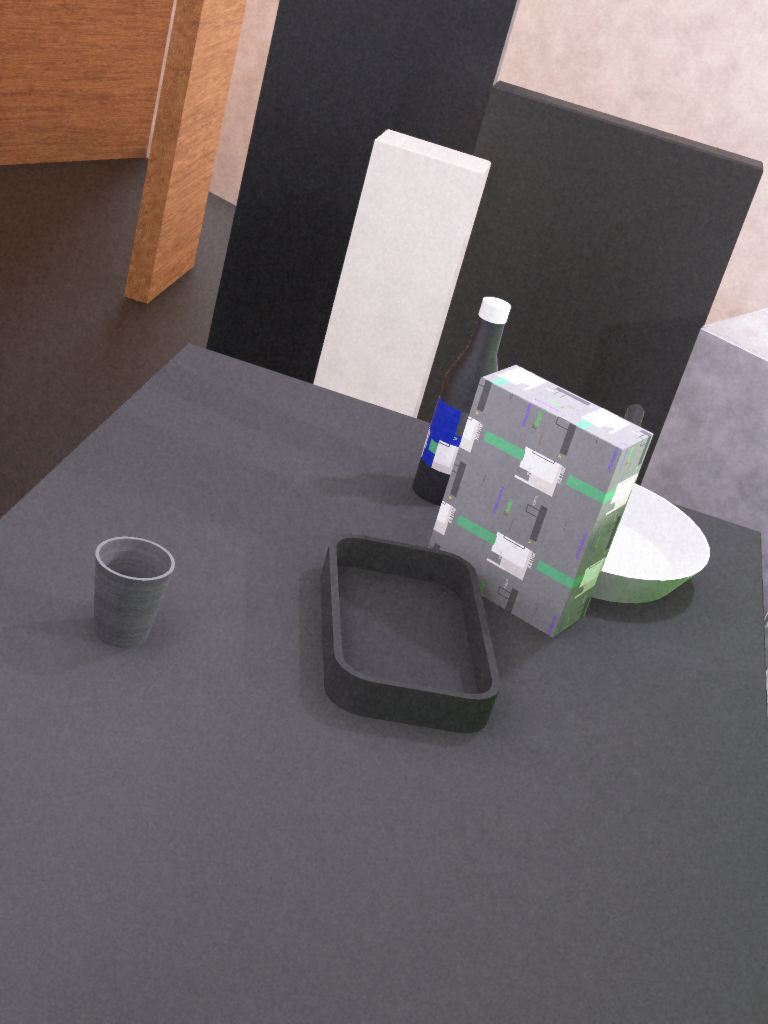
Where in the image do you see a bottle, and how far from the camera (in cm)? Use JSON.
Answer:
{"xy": [459, 401], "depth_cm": 152.8}

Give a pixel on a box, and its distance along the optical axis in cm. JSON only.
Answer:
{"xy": [538, 495], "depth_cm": 136.8}

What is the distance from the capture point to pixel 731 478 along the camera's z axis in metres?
2.641

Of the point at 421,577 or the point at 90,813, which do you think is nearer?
the point at 90,813

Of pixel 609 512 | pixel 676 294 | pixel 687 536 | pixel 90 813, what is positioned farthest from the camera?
pixel 676 294

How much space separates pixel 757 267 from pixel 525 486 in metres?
2.668

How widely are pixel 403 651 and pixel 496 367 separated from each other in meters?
0.370

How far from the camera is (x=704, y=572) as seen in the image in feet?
5.274

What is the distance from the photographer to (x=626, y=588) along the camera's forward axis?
1.473m

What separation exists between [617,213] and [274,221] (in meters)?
0.800

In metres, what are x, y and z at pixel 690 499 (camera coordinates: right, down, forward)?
(0.574, -0.023, 2.704)

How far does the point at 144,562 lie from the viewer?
1.229 m

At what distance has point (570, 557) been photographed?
136.6 centimetres

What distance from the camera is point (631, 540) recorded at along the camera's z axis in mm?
1622

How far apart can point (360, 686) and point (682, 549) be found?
1.757 feet

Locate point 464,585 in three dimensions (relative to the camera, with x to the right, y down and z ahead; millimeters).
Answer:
(78, 72, 1407)

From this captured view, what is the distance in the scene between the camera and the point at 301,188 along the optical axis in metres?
3.141

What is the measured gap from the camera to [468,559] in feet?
4.706

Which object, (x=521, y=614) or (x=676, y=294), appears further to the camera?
(x=676, y=294)
